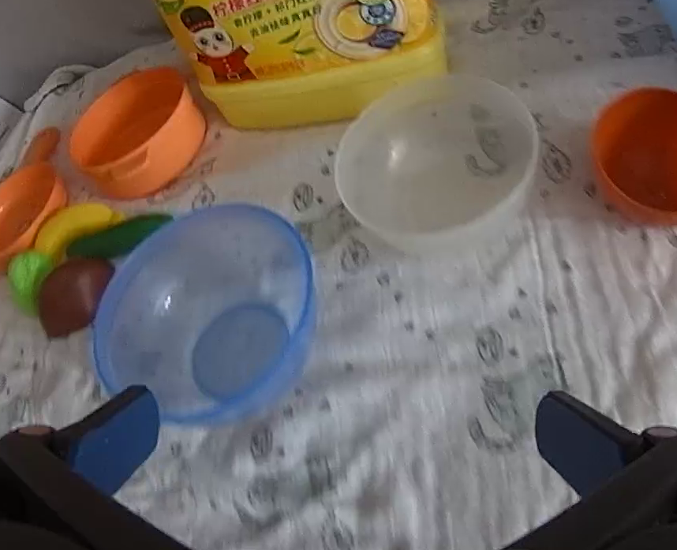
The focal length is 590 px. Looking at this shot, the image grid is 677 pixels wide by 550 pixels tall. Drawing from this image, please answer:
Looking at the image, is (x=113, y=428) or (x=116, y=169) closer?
(x=113, y=428)

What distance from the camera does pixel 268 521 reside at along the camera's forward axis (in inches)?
8.88

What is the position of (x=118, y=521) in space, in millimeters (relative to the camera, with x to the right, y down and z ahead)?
(-28, 31, 66)

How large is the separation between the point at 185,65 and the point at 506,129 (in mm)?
259

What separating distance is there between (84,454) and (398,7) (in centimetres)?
25.3

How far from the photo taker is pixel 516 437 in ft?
0.703

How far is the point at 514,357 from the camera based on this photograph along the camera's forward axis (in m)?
0.231

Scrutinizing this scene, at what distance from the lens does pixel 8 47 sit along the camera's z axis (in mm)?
508

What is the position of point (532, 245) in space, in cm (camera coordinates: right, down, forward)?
(8.7, -1.3, 25.4)

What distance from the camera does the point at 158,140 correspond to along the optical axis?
32.8 cm

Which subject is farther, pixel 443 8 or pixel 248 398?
pixel 443 8

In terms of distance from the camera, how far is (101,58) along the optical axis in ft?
1.657

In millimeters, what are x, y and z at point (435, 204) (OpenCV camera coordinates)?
(47, -34, 281)

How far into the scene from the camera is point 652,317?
21.9 centimetres

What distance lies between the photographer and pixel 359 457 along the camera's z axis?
23.0 cm

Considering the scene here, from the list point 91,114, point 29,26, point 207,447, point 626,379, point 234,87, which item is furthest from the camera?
point 29,26

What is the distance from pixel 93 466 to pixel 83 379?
0.216 meters

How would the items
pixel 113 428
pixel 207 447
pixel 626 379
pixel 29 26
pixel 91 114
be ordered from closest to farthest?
pixel 113 428 < pixel 626 379 < pixel 207 447 < pixel 91 114 < pixel 29 26

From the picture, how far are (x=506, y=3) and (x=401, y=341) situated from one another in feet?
0.741

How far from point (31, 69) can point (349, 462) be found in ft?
1.731

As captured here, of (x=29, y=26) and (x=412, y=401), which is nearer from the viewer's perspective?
(x=412, y=401)

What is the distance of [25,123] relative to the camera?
46.4 centimetres

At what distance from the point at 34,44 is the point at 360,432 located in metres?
0.508
